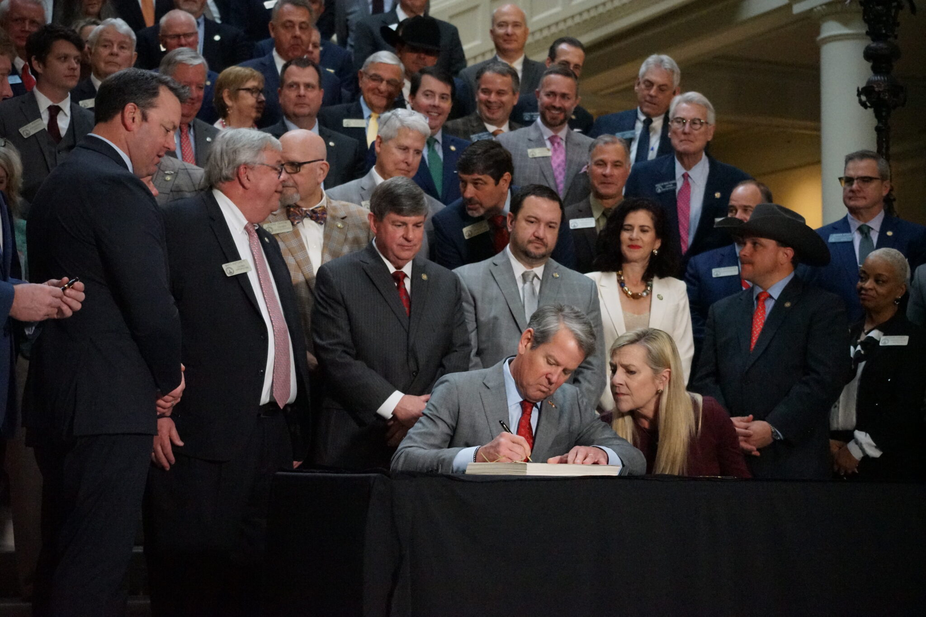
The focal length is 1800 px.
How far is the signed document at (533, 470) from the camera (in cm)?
383.0
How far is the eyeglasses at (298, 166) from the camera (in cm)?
555.3
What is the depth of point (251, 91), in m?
7.20
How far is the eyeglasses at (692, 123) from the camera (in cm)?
695.0
